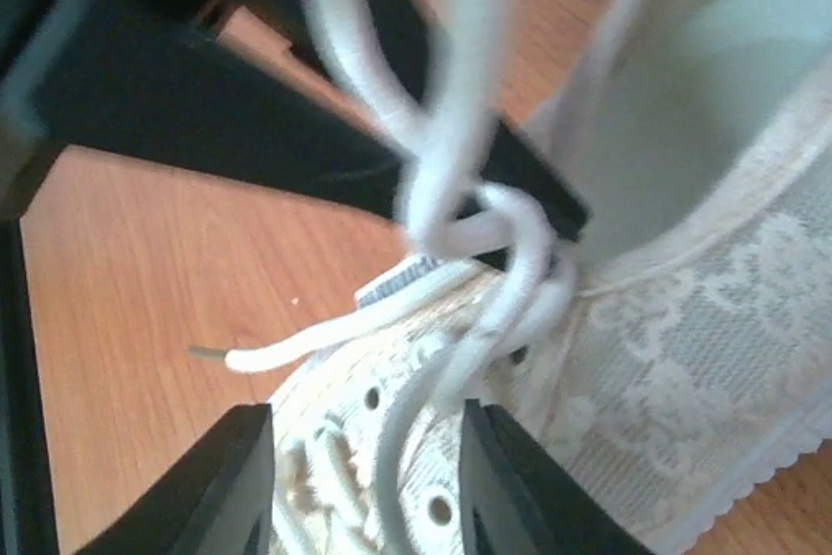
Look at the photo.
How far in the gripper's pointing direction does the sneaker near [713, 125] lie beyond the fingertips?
Looks like 3.9 cm.
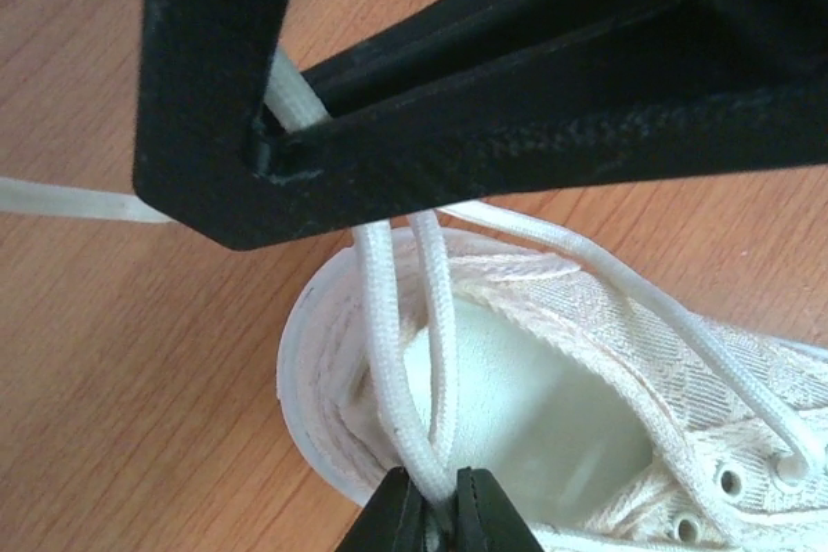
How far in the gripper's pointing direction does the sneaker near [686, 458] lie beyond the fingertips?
Looks like 1.5 cm.
